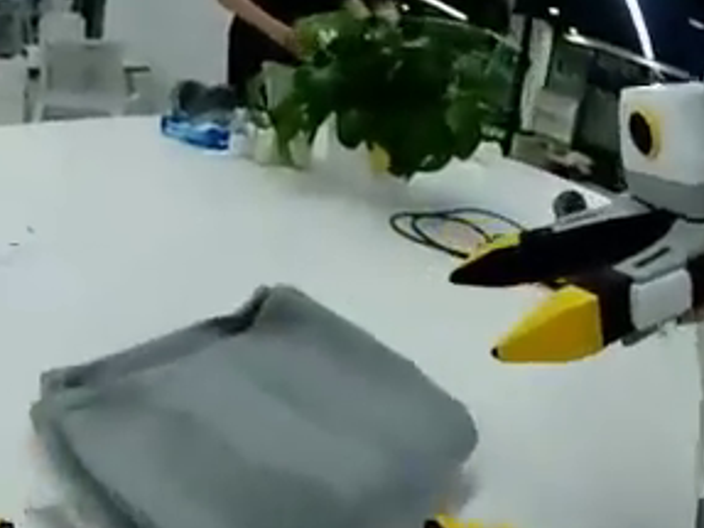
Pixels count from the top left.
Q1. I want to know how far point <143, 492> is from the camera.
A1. Looks like 187 millimeters.

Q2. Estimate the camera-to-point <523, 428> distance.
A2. About 355 millimeters.

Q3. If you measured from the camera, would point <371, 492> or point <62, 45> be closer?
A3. point <371, 492>

